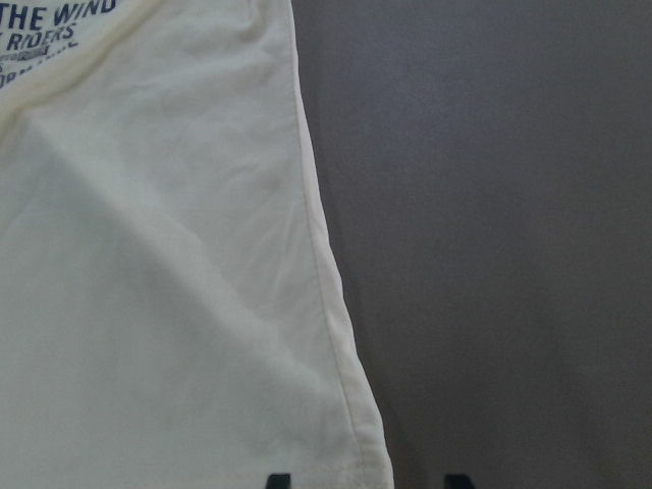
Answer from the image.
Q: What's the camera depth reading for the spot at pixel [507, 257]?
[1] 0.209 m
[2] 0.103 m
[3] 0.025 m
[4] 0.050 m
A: [1] 0.209 m
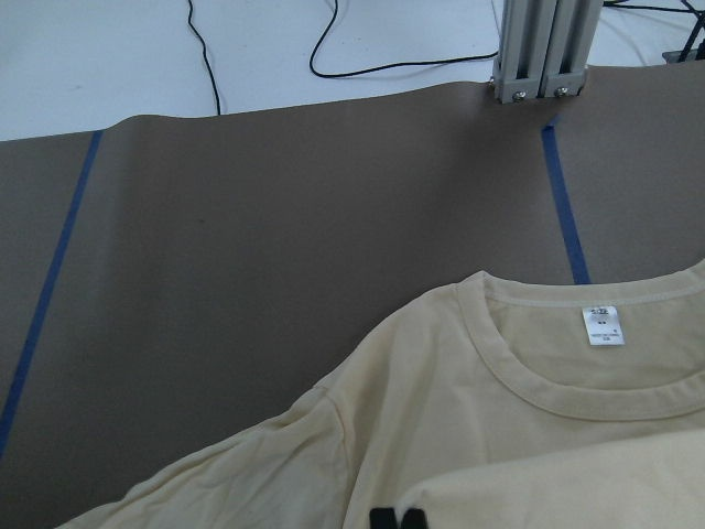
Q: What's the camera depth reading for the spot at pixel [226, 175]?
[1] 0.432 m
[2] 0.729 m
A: [1] 0.432 m
